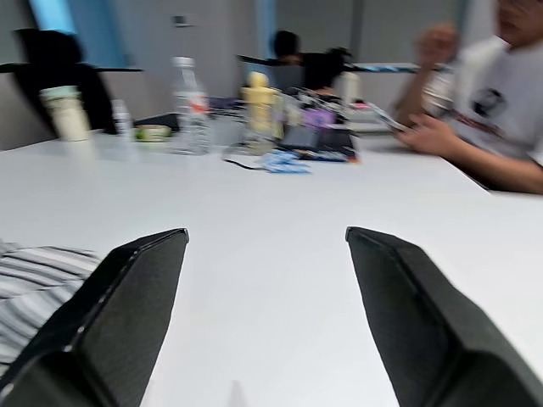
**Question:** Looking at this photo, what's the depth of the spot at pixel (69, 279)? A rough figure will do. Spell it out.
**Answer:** Twenty-six centimetres.

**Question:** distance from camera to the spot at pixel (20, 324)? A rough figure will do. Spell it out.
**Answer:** Twenty-two centimetres.

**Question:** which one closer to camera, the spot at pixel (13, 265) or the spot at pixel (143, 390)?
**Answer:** The spot at pixel (143, 390).

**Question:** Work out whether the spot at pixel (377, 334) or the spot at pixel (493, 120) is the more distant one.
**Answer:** The spot at pixel (493, 120).

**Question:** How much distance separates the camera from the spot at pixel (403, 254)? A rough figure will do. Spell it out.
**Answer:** Seven centimetres.

